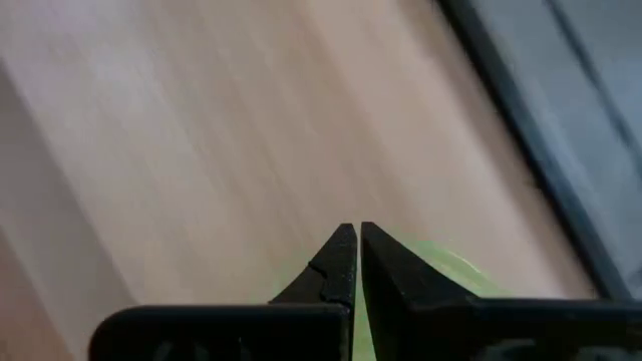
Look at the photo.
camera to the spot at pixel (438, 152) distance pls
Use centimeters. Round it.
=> It's about 20 centimeters away.
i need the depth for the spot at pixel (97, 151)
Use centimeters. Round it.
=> Somewhere near 15 centimeters.
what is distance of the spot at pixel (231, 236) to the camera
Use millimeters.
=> Looks like 163 millimeters.
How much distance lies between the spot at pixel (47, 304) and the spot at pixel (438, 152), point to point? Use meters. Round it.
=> I get 0.24 meters.
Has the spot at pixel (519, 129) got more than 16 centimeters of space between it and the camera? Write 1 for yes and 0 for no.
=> 1
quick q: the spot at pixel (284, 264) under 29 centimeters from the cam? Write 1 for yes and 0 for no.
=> 1
